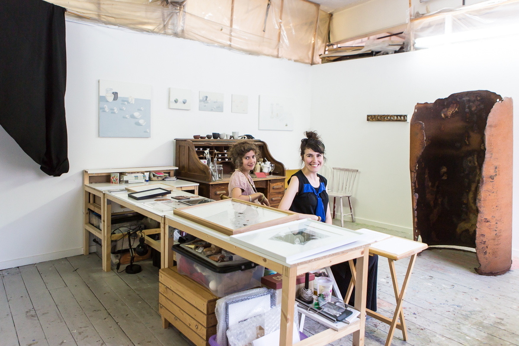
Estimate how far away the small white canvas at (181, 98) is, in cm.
455.1
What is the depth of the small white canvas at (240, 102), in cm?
519.5
